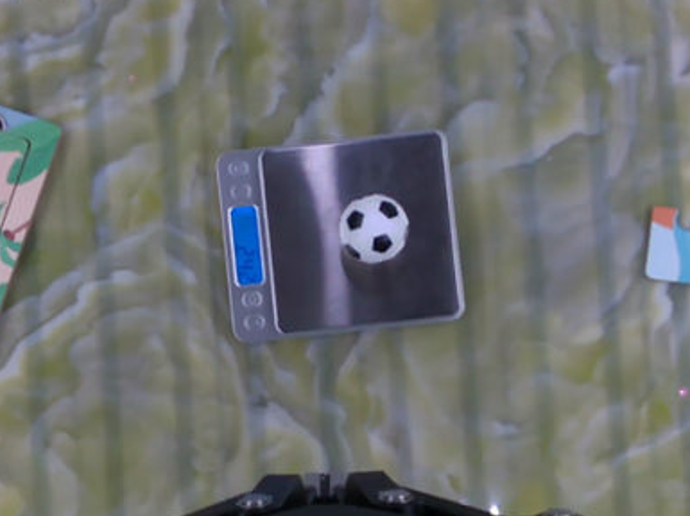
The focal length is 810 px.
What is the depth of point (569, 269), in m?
0.465
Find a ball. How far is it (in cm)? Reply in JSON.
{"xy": [373, 217], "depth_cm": 41.3}
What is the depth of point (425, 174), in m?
0.452
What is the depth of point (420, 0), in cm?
46.7
